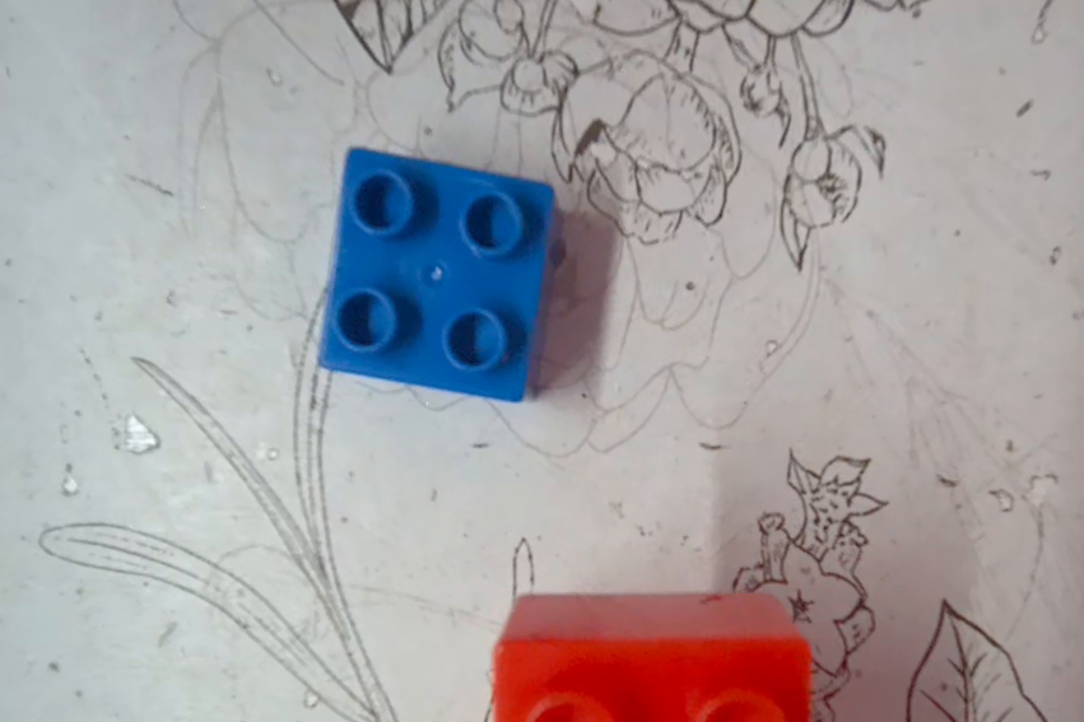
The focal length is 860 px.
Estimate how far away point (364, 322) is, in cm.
12.8
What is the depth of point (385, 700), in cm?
15.2
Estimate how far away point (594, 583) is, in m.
0.152
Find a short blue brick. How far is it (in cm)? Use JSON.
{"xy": [445, 234], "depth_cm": 12.9}
